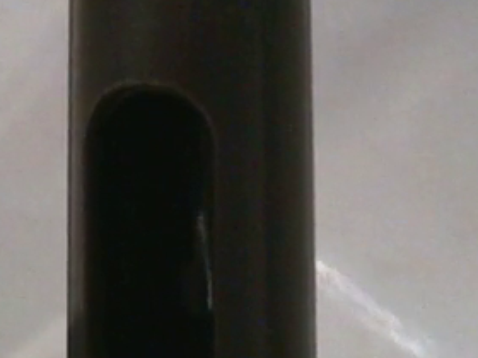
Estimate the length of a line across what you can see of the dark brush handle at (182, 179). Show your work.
True size ~ 2.0 cm
Edge pixels: (69, 179), (313, 179)
Size in pixels = 313 - 69 = 244 px
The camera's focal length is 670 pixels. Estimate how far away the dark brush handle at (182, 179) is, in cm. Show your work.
Distance from the camera = focal length * true size / size in pixels = 670 * 2.0 / 244 = 5.5 cm
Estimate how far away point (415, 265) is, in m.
0.194
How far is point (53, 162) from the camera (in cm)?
25.1
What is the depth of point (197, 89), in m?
0.052
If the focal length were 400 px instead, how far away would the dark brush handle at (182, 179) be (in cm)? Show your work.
Distance from the camera = focal length * true size / size in pixels = 400 * 2.0 / 244 = 3.3 cm
